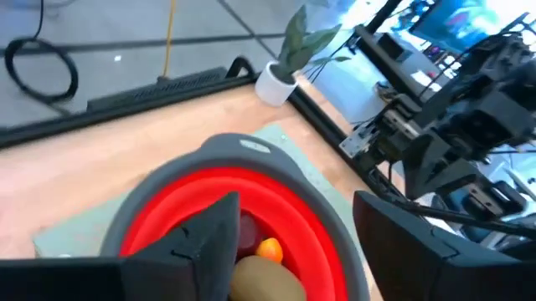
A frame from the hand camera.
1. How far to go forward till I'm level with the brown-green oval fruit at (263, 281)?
7.0 cm.
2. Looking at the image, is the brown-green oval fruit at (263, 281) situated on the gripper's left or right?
Left.
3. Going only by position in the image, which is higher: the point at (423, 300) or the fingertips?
The fingertips.
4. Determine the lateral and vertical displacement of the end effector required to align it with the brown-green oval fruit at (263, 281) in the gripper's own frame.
Left: 1.6 cm, down: 11.3 cm.
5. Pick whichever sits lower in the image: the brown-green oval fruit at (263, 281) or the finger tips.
The brown-green oval fruit at (263, 281).
